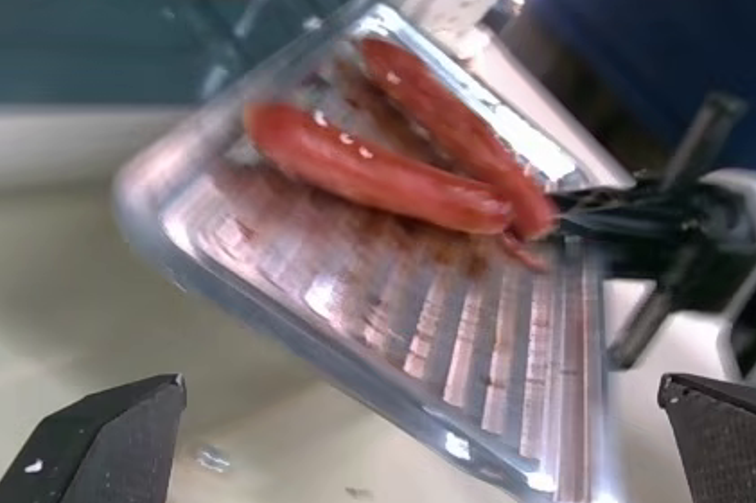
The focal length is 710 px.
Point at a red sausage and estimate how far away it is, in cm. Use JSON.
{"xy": [316, 153], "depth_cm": 19.8}
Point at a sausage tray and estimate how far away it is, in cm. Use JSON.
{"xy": [469, 347], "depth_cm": 20.6}
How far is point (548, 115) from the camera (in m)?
0.72
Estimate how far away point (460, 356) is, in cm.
20.1
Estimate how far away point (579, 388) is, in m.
0.21
